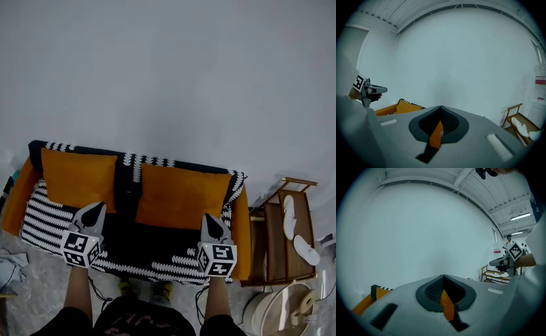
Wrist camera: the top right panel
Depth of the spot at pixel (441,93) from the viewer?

About 54.8 centimetres from the camera.

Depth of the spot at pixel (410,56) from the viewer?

About 71.0 centimetres from the camera.

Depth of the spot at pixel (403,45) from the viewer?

About 79.4 centimetres from the camera.

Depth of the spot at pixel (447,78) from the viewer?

About 51.5 centimetres from the camera.

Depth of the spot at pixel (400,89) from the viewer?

About 84.4 centimetres from the camera.

